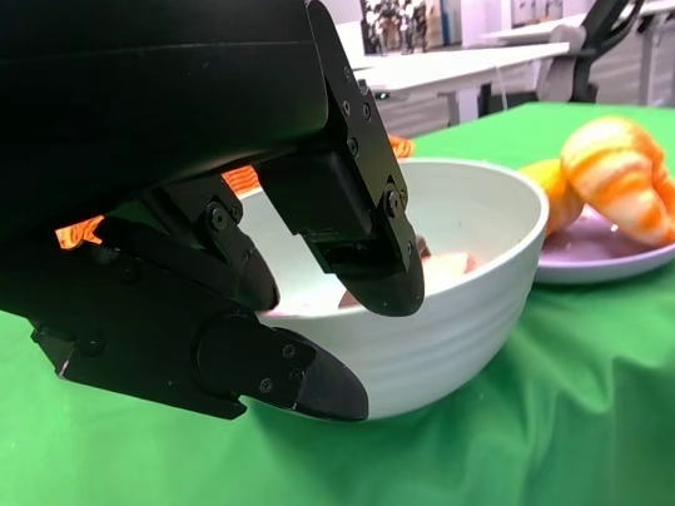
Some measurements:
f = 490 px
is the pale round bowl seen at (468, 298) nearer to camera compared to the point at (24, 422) Yes.
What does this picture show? A black robotic gripper is at the rim of a white bowl on a green cloth, with a croissant-like item on a purple plate to the right and white tables in the background.
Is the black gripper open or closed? Open, around the bowl's rim
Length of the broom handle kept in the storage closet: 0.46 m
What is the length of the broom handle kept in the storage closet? 0.46 m
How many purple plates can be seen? One
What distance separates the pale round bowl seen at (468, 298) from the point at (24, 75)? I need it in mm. 147
